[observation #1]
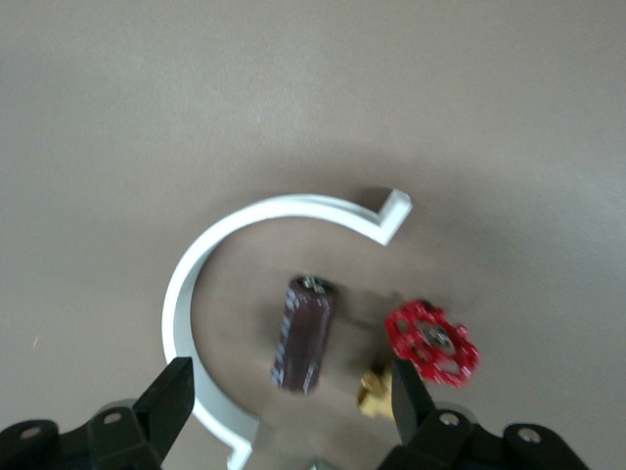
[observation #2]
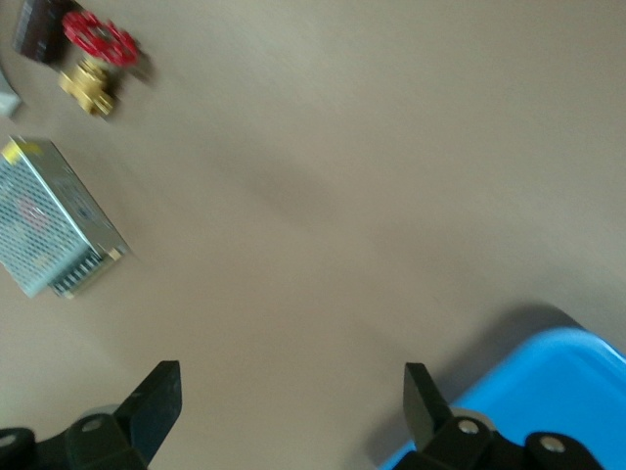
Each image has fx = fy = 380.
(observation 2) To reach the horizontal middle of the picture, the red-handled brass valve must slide right.
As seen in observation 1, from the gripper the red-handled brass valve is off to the right.
